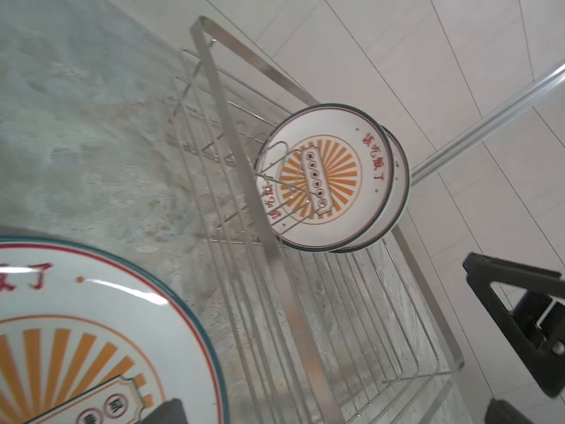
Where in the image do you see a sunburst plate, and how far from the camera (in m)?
[18, 351], 0.184 m

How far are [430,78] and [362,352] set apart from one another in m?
0.55

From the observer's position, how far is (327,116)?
0.41 metres

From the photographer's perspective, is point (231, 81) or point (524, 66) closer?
point (231, 81)

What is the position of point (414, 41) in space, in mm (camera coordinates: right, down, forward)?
(252, -299, 589)

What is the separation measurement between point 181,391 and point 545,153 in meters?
0.86

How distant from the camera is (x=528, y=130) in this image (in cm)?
71.4

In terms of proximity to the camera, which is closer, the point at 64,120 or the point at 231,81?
the point at 64,120

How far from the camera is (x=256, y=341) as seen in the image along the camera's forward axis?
1.031ft

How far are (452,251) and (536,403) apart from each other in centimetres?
35.4

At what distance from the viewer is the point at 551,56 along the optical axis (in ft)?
2.17

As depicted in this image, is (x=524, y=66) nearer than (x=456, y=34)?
No

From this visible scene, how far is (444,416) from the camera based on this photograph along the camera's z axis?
0.50 m

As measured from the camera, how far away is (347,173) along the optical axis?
1.271 feet

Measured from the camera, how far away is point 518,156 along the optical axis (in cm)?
71.5

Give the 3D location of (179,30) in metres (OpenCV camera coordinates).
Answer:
(-0.145, -0.248, 0.522)

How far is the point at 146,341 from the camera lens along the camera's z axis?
0.731 ft

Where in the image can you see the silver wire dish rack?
(239, 129)

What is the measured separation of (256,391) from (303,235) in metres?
0.16
